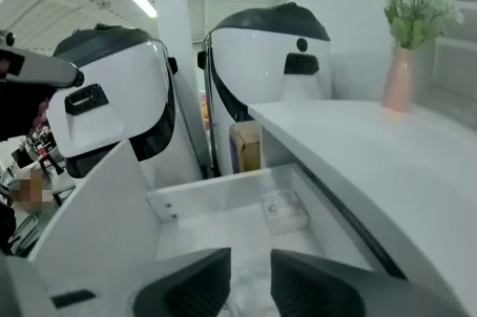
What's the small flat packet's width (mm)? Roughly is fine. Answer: 70 millimeters
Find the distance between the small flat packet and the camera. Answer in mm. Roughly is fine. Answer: 263 millimeters
